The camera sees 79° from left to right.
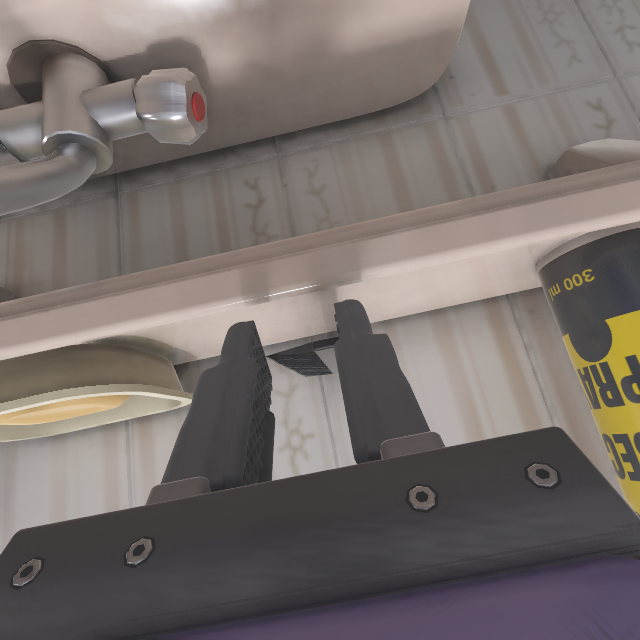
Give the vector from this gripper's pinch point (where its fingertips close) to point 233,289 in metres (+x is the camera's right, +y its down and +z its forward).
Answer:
(-0.032, -0.022, 0.022)

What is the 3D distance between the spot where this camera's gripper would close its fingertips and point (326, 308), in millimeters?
84

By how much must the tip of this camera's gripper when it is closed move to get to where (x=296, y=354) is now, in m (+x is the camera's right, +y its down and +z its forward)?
(-0.002, 0.005, -0.003)

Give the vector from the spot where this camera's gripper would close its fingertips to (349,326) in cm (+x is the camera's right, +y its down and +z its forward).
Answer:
(1.7, -0.6, -2.6)

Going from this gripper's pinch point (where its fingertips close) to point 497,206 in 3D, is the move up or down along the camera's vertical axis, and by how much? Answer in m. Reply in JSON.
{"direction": "up", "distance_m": 0.060}

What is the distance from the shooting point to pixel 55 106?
229mm

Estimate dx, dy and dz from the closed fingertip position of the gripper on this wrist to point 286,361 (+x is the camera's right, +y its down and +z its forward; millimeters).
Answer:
(-7, 10, 17)

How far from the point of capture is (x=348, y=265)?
173 mm

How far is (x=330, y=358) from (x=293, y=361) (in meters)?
0.02

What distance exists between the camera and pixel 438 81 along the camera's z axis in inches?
13.89

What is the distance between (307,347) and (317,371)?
0.317 ft

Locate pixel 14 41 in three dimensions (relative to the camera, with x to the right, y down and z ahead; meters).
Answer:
(-0.183, -0.167, 0.233)

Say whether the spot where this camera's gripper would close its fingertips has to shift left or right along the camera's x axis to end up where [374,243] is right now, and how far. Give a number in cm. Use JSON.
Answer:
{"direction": "right", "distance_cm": 3.2}

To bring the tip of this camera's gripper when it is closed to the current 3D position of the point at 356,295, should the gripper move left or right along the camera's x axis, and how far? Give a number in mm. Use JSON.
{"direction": "right", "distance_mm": 28}

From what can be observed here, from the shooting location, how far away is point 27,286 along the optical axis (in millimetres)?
335

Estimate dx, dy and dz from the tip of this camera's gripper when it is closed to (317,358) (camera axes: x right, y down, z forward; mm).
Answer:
(6, 8, 16)

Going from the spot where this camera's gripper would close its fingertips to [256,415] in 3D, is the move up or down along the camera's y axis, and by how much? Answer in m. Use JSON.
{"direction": "down", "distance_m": 0.021}

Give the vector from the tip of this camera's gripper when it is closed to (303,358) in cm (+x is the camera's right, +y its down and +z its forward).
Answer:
(0.0, 0.8, 1.2)

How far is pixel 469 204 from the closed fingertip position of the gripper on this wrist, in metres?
0.10
